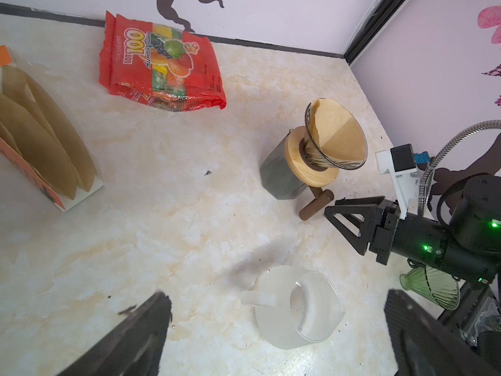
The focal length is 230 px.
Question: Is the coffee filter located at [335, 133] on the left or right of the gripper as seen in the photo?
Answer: right

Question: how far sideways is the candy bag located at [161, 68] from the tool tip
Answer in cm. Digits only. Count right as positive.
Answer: -18.1

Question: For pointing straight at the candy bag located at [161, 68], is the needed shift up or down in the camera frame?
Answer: up

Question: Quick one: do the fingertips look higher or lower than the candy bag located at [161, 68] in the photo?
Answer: lower

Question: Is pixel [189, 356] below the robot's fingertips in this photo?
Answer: yes

